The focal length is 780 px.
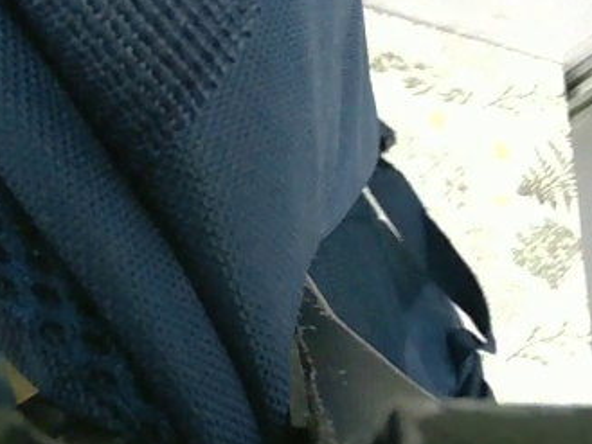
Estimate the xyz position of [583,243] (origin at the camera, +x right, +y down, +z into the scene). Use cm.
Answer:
(23.0, 1.6, 64.4)

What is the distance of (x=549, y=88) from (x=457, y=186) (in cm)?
14.8

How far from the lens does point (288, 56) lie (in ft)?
0.311

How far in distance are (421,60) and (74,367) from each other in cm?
58.0

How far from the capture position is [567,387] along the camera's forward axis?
0.571m

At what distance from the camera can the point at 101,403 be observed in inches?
2.92

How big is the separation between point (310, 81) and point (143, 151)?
3.0cm

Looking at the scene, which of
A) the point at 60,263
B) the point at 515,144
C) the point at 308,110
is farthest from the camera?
the point at 515,144

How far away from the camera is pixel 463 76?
2.088ft

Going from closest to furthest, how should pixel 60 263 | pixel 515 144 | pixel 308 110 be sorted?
pixel 60 263 → pixel 308 110 → pixel 515 144

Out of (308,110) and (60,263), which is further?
(308,110)

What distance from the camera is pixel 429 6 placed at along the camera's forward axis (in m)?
0.625

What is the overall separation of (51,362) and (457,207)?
0.532 metres

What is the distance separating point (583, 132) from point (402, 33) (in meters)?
0.184

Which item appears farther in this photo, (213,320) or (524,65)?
(524,65)

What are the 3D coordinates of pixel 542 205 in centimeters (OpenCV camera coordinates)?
(19.1, -1.3, 62.1)

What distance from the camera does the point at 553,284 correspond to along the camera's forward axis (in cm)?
59.9

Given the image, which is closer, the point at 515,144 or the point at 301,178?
the point at 301,178

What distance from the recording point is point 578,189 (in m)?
0.669

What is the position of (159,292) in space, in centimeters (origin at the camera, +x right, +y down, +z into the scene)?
(-1.4, 0.7, 7.9)

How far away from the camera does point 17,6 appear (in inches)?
3.04

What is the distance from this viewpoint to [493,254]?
1.923ft

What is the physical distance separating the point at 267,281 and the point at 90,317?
0.020 meters
